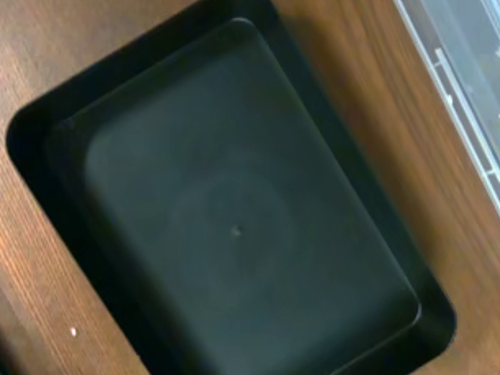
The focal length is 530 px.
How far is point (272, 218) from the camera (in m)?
0.371
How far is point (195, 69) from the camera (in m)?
0.361
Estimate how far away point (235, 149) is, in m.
0.366
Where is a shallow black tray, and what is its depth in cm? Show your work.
Position in the image: (187, 156)
Edges: (107, 307), (358, 153)
Apparent span = sqrt((358 - 107)^2 + (307 - 153)^2) = 294 px
Real span: about 19.6 cm
Distance from the camera = focal length * real span / apparent span = 530 * 19.6 / 294 = 35.3 cm
